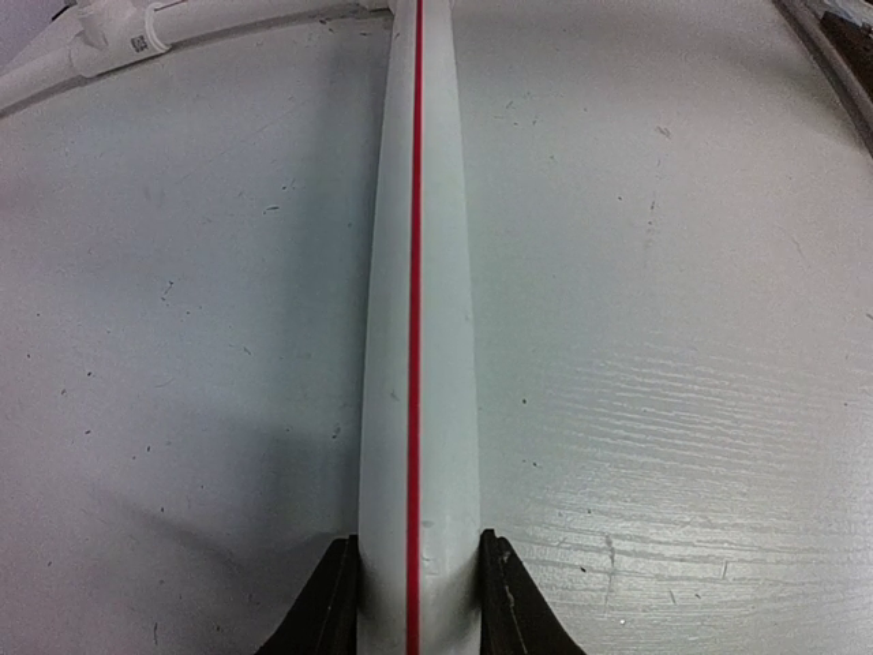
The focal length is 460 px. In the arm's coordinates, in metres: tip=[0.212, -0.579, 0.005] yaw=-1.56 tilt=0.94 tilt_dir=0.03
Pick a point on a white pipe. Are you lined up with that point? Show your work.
White pipe: pixel (444, 562)
Spot straight below the gripper: (426, 554)
Offset right in the image ≈ 0.004 m
Offset up in the image ≈ -0.002 m
Image right, in the arm's axes = (cos(yaw), sin(yaw)) = (cos(-1.56), sin(-1.56)) = (0.011, -1.000)
Image up, in the arm's axes = (-sin(yaw), cos(yaw)) = (1.000, 0.011)
Move = offset right × image right + offset up × image up = 0.004 × (0.011, -1.000) + (-0.002) × (1.000, 0.011) = (-0.002, -0.004) m
Goal = tip + move = (0.212, -0.579) + (-0.002, -0.004) = (0.210, -0.583) m
Distance to move = √((-0.002)² + (-0.004)²) = 0.004 m
Lined up (within 0.02 m)? 0.004 < 0.02, so yes
